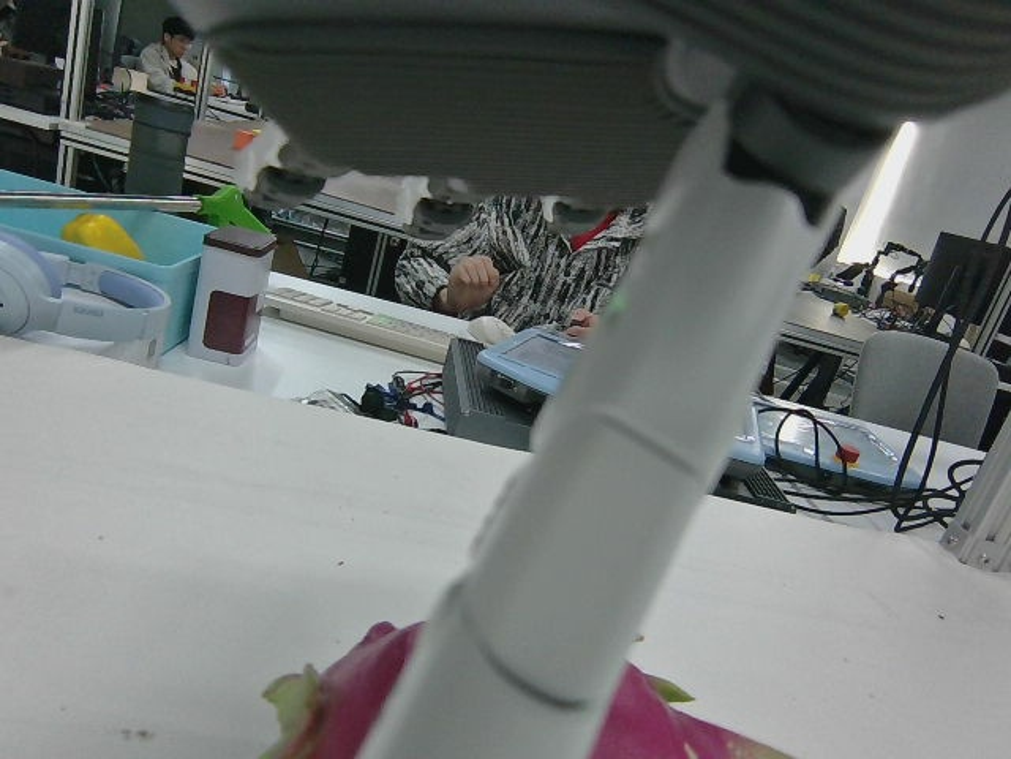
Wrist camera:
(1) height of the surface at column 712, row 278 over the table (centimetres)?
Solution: 22.4 cm
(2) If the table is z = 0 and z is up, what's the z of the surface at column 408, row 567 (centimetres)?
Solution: 0.0 cm
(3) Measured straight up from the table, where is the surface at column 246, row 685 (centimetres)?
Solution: 0.0 cm
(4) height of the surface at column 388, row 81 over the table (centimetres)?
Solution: 23.2 cm
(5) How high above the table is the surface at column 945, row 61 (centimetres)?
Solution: 24.6 cm
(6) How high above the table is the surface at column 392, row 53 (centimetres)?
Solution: 23.5 cm
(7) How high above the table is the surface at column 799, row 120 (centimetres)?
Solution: 23.9 cm
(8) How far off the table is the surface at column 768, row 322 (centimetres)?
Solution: 22.1 cm
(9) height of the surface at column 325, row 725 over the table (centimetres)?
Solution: 7.6 cm
